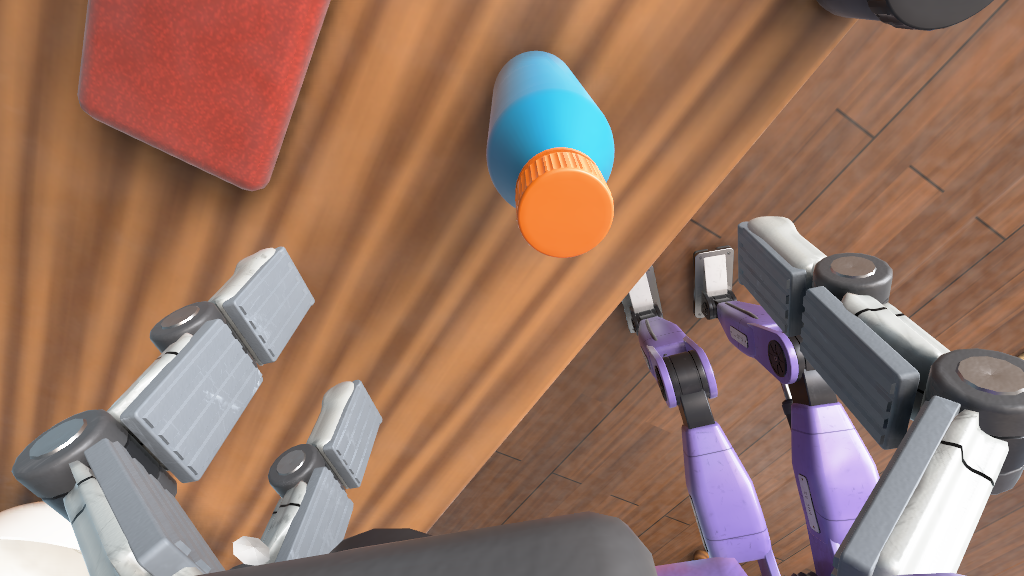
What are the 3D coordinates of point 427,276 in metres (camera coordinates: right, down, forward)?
(-0.070, -0.010, 0.404)

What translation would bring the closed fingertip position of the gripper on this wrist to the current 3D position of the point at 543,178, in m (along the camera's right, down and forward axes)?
(0.005, -0.037, -0.002)

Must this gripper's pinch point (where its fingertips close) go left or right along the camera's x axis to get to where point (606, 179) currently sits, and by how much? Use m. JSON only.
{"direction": "right", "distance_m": 0.036}

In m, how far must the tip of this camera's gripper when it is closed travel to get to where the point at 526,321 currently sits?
0.276

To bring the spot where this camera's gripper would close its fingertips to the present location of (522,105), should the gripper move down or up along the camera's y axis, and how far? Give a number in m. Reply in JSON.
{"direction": "up", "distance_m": 0.077}

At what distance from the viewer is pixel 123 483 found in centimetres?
7.2

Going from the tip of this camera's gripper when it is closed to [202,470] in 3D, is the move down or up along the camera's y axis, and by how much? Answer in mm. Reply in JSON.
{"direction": "down", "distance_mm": 34}

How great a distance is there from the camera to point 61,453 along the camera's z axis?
81 millimetres

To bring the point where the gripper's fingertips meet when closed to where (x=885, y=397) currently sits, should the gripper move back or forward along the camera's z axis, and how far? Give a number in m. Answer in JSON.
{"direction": "back", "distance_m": 0.065}

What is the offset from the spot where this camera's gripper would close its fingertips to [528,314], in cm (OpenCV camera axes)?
(0.9, 2.0, 27.1)

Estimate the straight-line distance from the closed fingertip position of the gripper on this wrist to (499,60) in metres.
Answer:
0.224

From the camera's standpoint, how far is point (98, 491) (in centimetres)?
7.2

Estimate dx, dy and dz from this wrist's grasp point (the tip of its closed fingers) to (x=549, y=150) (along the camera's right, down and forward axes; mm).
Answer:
(8, -51, 15)

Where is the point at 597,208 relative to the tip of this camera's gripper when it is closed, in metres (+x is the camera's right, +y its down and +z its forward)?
(0.023, -0.029, 0.003)

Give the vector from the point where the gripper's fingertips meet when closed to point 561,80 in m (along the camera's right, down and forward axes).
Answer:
(0.017, -0.096, 0.064)

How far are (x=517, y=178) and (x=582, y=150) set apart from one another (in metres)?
0.027

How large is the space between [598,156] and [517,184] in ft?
0.135

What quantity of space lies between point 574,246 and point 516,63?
6.63 inches

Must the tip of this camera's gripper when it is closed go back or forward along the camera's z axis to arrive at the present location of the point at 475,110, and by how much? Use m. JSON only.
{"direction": "forward", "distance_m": 0.180}

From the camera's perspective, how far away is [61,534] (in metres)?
0.469
